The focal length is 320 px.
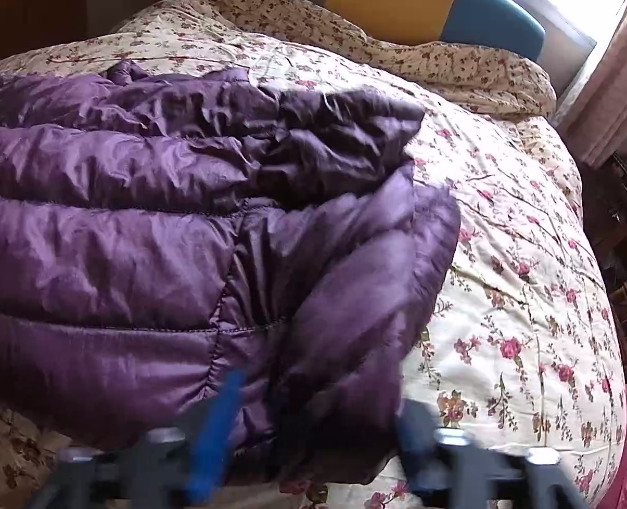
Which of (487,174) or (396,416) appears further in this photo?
(487,174)

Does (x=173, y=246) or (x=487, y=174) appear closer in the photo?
(x=173, y=246)

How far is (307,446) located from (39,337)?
110 millimetres

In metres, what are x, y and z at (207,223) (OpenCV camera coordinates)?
(-0.047, -0.014, 0.136)

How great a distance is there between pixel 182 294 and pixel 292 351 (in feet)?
0.16

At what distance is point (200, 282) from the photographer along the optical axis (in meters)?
0.12

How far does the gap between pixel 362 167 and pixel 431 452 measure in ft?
0.44

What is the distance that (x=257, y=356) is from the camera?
118 mm

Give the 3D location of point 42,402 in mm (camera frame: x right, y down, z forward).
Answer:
(-107, 53, 81)

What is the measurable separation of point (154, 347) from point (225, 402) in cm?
3.9

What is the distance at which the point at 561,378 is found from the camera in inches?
8.74

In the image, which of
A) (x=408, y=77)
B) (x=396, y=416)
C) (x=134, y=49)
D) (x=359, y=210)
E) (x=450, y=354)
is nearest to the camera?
(x=396, y=416)

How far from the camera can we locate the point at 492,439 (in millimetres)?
174

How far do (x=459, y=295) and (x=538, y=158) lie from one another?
0.80m

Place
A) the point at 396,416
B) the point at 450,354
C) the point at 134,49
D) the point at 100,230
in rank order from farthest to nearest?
the point at 134,49, the point at 450,354, the point at 100,230, the point at 396,416

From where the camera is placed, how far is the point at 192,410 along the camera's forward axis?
0.08 meters

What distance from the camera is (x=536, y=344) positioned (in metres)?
0.24

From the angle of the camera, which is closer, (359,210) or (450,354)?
(359,210)

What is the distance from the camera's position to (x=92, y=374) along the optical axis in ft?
0.29

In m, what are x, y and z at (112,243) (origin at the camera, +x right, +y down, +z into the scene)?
(-0.080, -0.007, 0.110)

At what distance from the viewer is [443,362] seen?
20.1 cm

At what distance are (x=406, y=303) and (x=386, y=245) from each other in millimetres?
27

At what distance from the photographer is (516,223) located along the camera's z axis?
1.125ft
